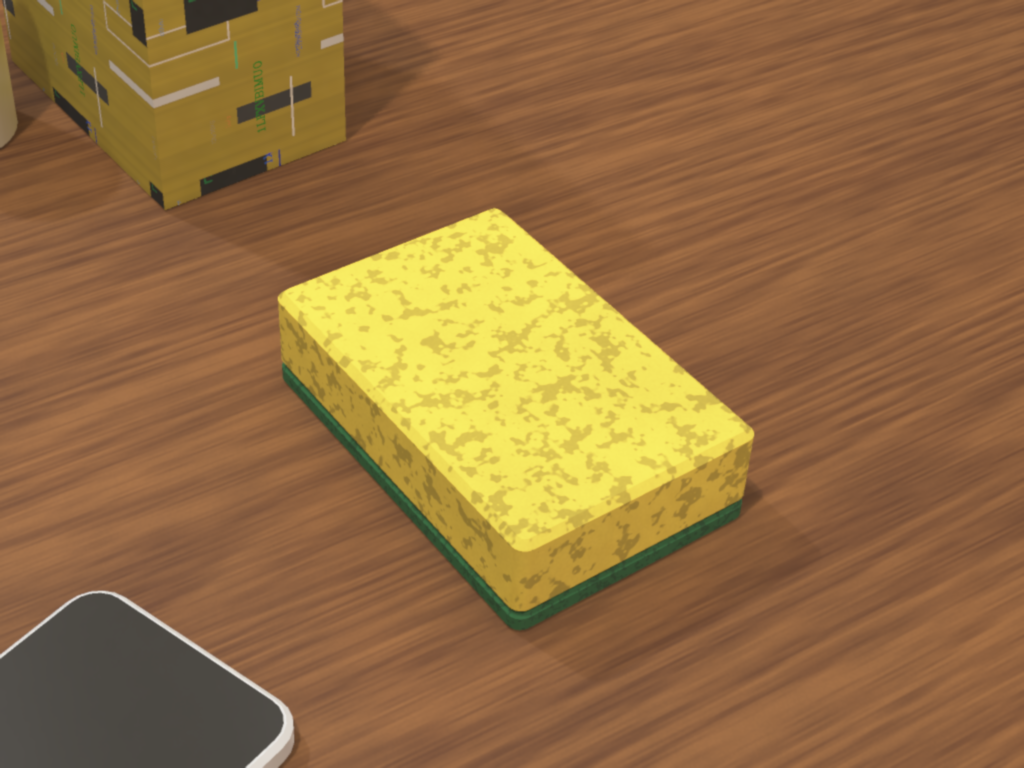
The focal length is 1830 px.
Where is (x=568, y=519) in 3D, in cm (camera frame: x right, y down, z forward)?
(1.3, 3.2, 43.1)

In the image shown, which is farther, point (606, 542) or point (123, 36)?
point (123, 36)

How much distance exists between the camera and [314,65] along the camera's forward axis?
22.41 inches

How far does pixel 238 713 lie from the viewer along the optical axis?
413 mm

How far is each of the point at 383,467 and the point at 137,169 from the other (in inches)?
6.11

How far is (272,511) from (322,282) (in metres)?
0.07

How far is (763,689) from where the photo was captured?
0.43m

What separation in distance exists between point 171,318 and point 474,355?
10.4cm

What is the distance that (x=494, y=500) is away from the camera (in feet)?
1.43

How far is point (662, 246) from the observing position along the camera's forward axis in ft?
1.84

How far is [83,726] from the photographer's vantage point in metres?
0.41

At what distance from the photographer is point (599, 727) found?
16.71 inches

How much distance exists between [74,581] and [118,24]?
0.576 feet

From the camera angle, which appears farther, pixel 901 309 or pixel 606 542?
pixel 901 309

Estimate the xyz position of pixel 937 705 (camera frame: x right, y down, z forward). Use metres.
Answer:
(0.101, 0.076, 0.433)

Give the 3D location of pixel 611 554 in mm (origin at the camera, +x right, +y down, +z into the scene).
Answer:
(24, 42, 448)

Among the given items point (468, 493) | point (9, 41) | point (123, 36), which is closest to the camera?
point (468, 493)

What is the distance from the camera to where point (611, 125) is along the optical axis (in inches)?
24.01

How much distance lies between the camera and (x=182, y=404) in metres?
0.50

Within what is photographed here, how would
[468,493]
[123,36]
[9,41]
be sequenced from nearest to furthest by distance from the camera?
[468,493]
[123,36]
[9,41]

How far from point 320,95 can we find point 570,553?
207 mm

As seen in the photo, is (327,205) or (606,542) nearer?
(606,542)

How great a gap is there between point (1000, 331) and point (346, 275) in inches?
7.60
